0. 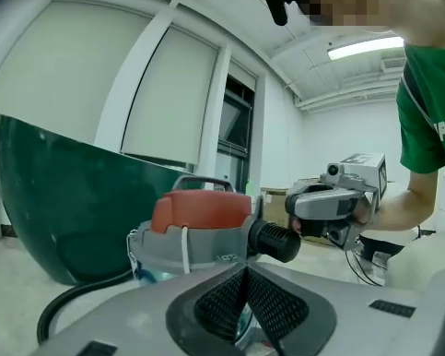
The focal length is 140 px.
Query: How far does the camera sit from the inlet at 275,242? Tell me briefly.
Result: Somewhere near 0.17 m.
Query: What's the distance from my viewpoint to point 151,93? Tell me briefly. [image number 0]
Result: I'd say 1.27 m.
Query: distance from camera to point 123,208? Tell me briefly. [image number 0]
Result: 0.47 m, roughly.
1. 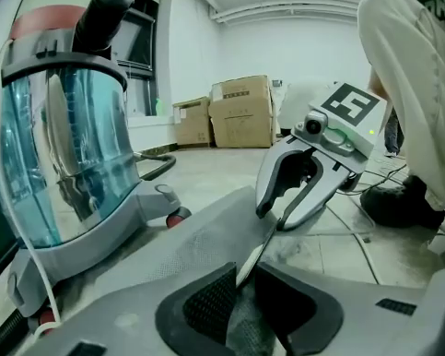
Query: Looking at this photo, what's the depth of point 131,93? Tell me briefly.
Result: The camera is 1.45 m from point 131,93.
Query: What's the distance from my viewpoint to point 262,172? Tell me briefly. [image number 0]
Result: The camera is 1.89 m from point 262,172.
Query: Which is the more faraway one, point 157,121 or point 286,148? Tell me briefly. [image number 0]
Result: Point 286,148 lies farther out.
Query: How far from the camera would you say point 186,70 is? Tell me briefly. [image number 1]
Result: Maybe 1.69 m.
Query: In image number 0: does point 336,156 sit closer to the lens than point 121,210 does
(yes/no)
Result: no
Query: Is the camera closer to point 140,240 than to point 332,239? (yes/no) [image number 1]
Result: no
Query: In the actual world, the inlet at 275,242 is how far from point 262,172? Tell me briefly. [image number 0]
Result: Estimated: 1.80 m.
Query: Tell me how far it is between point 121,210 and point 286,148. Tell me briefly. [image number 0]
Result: About 2.46 m.
